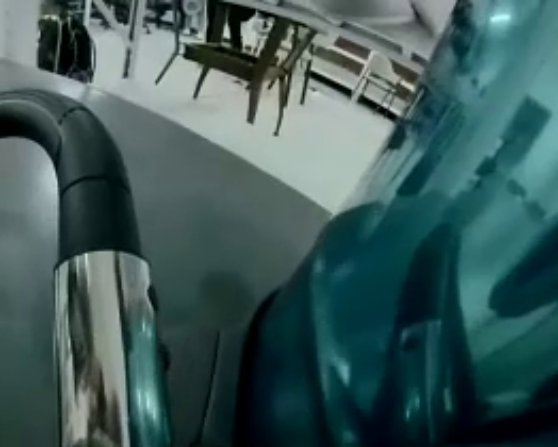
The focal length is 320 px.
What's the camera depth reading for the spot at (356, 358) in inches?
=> 4.7 in
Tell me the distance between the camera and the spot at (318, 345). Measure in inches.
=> 5.2 in
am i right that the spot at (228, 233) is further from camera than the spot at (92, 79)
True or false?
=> false
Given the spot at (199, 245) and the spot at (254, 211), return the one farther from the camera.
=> the spot at (254, 211)
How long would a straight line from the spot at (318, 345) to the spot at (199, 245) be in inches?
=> 11.1 in
